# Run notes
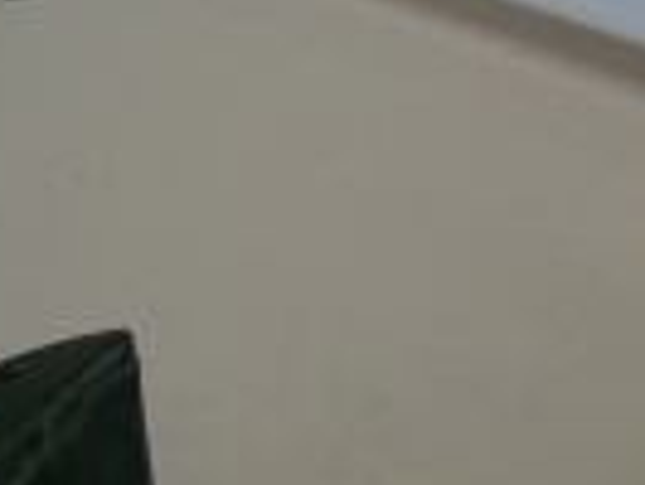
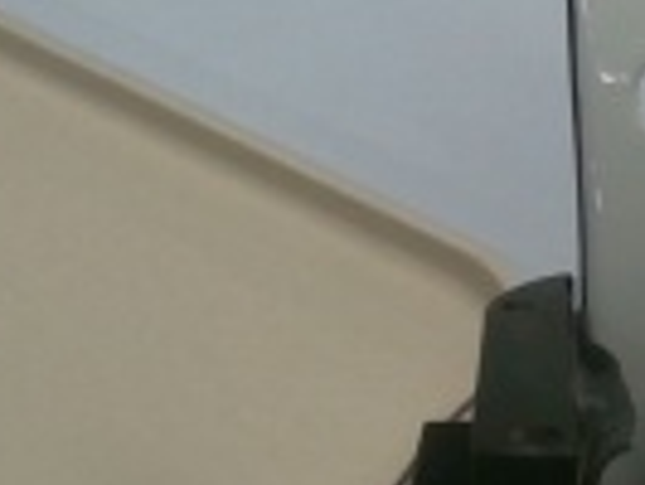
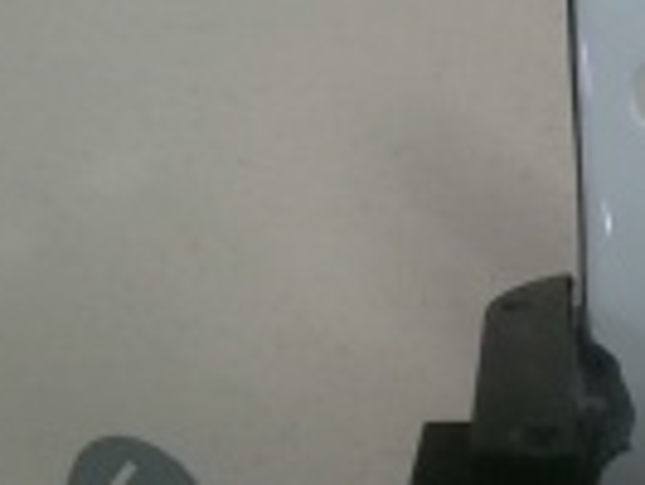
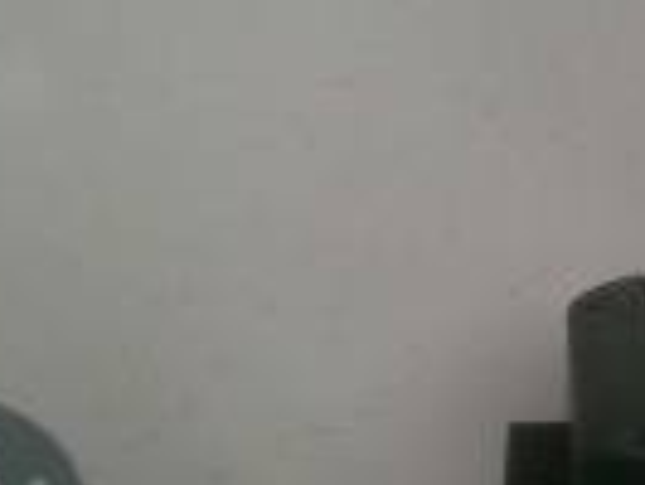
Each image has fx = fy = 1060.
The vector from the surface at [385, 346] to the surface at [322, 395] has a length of 0.9 cm.
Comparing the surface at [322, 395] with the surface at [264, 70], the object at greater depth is the surface at [264, 70].
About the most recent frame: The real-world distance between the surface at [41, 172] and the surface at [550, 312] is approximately 6.8 cm.
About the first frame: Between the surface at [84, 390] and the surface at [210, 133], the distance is 19.3 cm.
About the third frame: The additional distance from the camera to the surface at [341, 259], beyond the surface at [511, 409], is 8.2 cm.
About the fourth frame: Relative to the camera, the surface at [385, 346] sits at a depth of 12.5 cm.
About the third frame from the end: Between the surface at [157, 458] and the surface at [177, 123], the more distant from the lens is the surface at [177, 123].
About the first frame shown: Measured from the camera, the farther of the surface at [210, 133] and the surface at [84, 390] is the surface at [210, 133].
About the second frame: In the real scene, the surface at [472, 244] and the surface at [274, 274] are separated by 5.3 cm, point to point.
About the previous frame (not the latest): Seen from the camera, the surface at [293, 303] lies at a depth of 16.2 cm.
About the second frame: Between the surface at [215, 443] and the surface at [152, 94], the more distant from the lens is the surface at [152, 94].
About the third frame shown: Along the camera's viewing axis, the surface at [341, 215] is 16.4 cm out.
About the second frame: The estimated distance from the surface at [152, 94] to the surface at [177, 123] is 1.1 cm.
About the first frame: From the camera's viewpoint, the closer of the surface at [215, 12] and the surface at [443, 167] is the surface at [443, 167].
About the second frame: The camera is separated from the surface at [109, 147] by 31.3 cm.
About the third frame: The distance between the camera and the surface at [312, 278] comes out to 16.2 cm.
